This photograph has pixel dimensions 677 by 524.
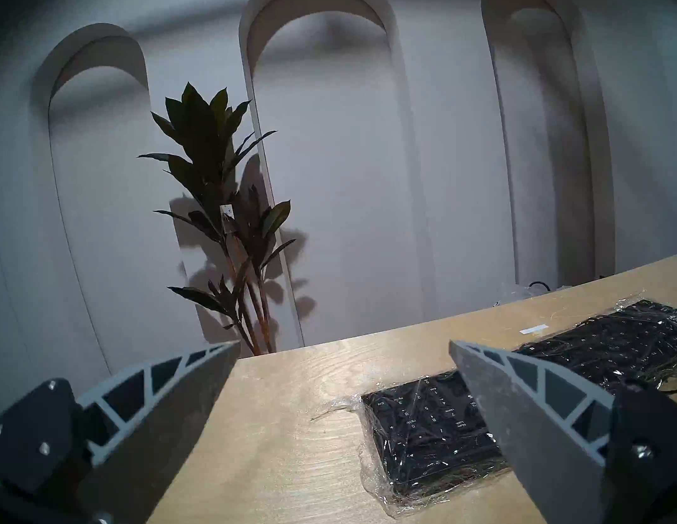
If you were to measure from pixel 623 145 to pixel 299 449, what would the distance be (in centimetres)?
255.5

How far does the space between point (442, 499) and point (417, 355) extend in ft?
0.73

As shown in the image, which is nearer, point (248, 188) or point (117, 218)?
point (248, 188)

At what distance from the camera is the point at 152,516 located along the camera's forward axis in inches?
8.87

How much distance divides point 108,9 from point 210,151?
1197 millimetres

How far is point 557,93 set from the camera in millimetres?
1777

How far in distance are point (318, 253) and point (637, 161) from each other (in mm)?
2275

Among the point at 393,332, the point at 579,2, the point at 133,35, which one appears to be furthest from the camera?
the point at 579,2

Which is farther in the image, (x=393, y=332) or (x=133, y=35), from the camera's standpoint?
(x=133, y=35)

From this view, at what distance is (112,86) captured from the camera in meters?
1.58

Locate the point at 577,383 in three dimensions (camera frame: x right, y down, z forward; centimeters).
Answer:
(6.1, 3.1, 6.9)

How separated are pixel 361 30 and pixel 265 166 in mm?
973

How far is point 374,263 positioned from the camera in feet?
6.13

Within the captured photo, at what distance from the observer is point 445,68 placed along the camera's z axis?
151.3cm

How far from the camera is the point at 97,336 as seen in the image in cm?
185.7

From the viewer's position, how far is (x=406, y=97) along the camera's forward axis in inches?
62.09

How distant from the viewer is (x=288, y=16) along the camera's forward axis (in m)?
1.58

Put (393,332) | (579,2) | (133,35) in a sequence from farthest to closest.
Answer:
(579,2) > (133,35) > (393,332)

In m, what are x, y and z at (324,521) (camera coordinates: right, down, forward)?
(-0.012, 0.203, 0.214)

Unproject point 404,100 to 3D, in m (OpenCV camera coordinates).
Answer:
(0.359, -0.886, 1.601)

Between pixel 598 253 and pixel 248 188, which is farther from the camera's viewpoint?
pixel 598 253

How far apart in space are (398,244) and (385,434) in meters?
1.64

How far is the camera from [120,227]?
1.74m
